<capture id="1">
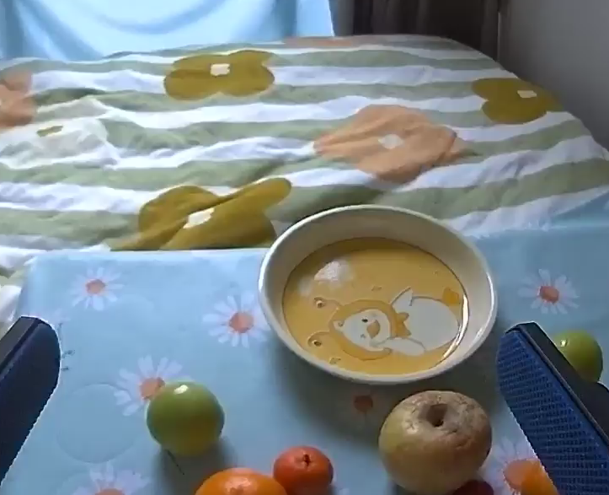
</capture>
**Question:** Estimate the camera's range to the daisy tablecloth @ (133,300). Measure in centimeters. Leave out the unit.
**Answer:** 44.8

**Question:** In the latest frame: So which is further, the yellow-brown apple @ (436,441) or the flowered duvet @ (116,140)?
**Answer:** flowered duvet

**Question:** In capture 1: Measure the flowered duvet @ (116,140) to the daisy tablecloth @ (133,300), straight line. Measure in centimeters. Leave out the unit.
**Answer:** 62.5

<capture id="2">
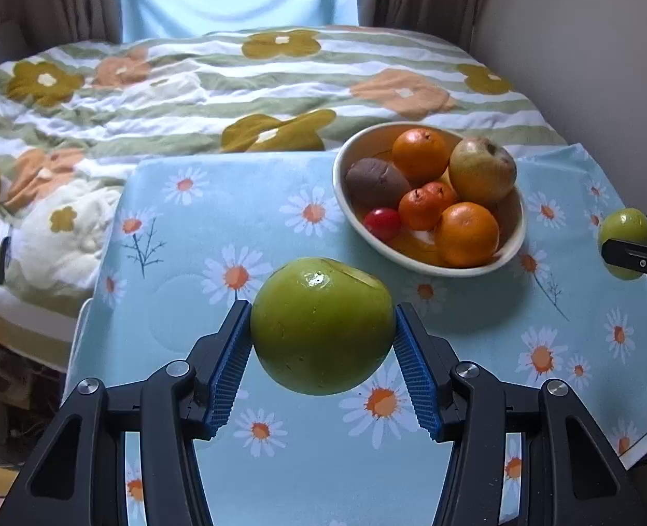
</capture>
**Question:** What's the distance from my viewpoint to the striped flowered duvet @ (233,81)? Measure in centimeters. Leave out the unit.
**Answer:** 74.4

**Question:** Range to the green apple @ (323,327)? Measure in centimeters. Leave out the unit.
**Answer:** 9.0

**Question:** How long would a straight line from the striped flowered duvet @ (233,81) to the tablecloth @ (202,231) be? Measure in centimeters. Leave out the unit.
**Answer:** 66.6

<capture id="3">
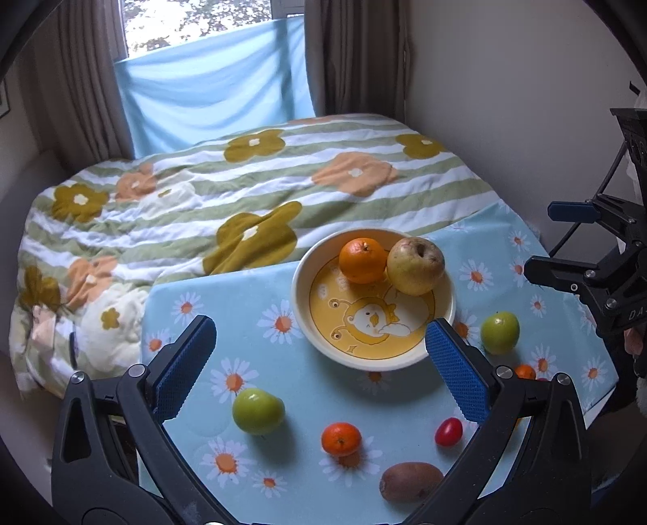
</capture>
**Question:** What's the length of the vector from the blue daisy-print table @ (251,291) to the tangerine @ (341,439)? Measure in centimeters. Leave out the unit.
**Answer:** 21.9

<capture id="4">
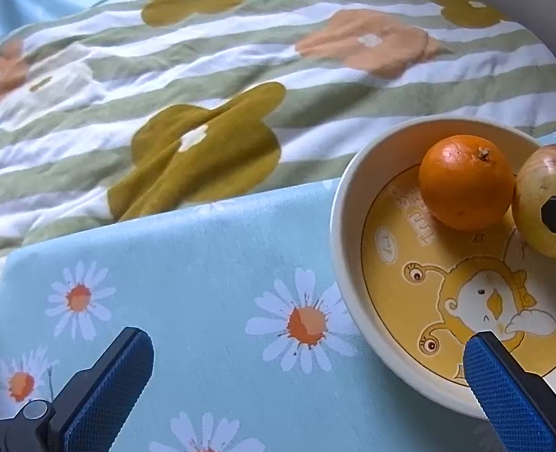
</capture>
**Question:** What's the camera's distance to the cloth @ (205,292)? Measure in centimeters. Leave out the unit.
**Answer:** 20.8

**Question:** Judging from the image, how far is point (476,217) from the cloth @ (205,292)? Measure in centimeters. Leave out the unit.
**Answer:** 16.0

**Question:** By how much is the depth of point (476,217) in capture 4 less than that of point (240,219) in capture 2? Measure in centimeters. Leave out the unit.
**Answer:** 10.6

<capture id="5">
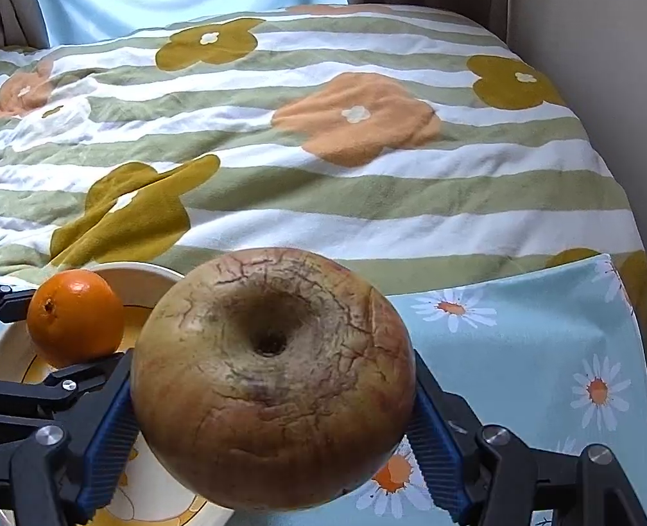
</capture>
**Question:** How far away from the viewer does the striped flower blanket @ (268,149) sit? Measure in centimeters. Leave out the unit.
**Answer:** 58.2

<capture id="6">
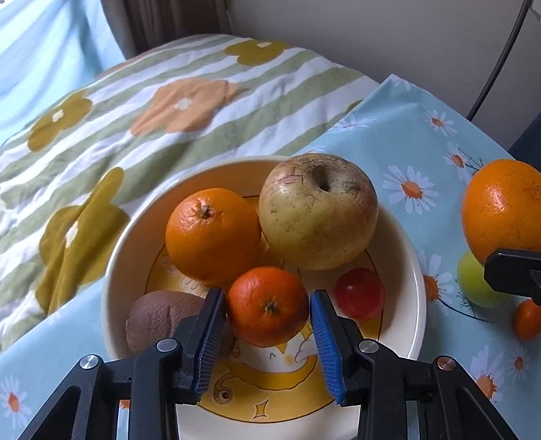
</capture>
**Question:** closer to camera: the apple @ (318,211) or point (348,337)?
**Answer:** point (348,337)

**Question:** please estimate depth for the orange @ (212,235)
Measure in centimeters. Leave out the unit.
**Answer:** 14.2

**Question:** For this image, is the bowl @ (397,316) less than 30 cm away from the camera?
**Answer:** Yes

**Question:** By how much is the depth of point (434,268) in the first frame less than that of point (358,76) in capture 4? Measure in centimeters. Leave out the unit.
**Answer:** 8.8

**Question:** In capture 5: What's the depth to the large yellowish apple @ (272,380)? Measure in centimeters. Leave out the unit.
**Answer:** 7.4

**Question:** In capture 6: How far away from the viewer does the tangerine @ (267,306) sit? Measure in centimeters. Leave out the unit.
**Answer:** 9.6

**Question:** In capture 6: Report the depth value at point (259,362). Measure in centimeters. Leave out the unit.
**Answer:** 14.5

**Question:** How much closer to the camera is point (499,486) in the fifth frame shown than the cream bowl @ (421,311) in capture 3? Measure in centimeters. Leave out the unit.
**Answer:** 22.7

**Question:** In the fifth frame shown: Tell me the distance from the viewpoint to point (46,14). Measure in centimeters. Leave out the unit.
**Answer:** 98.0

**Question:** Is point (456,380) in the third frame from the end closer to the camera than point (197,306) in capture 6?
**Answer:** No

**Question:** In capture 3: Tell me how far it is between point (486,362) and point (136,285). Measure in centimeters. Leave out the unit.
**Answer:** 76.3

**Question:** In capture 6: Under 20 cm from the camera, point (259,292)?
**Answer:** Yes

